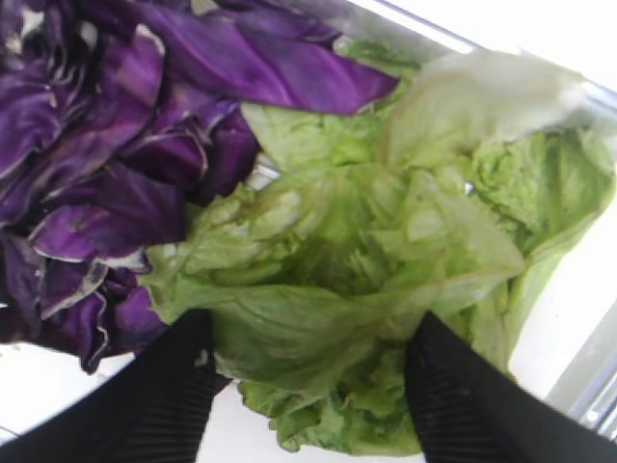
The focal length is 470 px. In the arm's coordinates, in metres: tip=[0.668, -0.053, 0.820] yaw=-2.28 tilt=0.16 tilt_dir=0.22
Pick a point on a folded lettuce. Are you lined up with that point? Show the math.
Folded lettuce: pixel (357, 251)
Going straight down, the gripper lands at: (310, 347)
Offset right in the picture ≈ 0.010 m
Offset up in the picture ≈ 0.019 m
Picture right, in the arm's axes = (cos(yaw), sin(yaw)) = (cos(-2.28), sin(-2.28)) = (-0.651, -0.759)
Picture up, in the arm's axes = (-sin(yaw), cos(yaw)) = (0.759, -0.651)
Move = offset right × picture right + offset up × picture up = 0.010 × (-0.651, -0.759) + 0.019 × (0.759, -0.651) = (0.008, -0.020) m
Goal = tip + move = (0.668, -0.053) + (0.008, -0.020) = (0.676, -0.073) m
Distance to move = √(0.008² + (-0.020)²) = 0.022 m
Lined up (within 0.02 m)? 0.022 ≥ 0.02, so no
